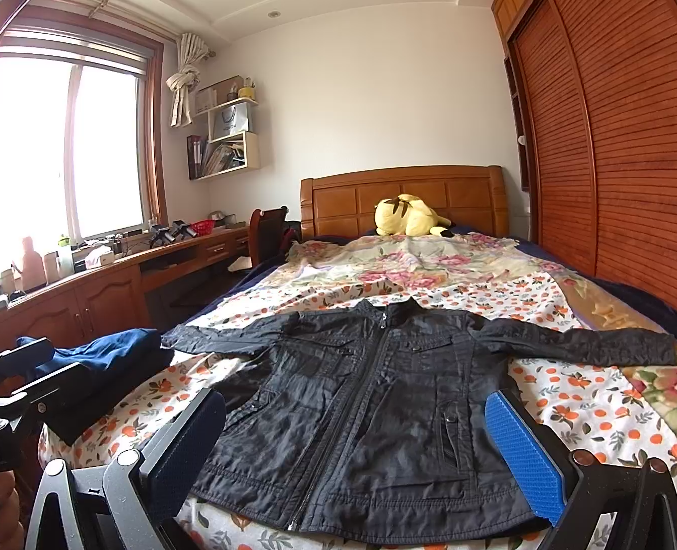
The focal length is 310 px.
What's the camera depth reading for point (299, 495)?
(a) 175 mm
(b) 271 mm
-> b
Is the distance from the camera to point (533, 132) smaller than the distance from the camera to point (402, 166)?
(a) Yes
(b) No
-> a
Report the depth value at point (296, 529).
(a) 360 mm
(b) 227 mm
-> b
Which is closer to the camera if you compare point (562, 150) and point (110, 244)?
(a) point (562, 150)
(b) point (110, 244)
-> a
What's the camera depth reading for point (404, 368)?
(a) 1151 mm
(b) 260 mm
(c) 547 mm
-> c
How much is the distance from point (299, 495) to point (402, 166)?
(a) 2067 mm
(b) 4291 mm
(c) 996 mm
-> a
